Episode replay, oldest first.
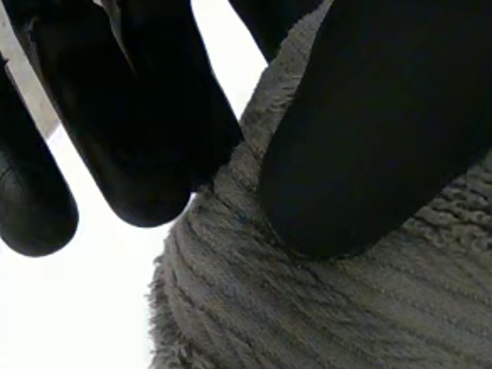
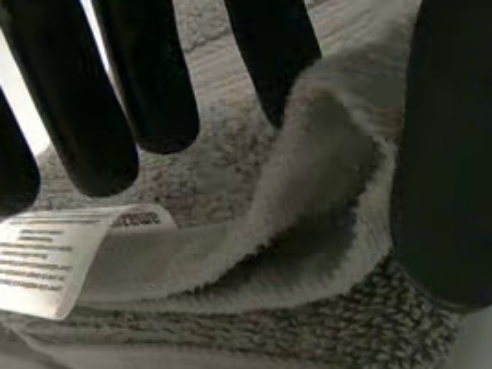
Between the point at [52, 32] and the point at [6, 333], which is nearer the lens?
the point at [52, 32]
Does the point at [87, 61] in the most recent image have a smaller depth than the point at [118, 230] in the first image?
yes
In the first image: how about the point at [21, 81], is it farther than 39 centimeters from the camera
yes
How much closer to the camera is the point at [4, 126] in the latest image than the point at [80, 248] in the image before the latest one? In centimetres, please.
22.3 centimeters
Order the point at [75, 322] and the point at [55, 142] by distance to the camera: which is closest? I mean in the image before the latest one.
the point at [75, 322]
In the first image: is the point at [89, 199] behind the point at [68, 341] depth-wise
yes
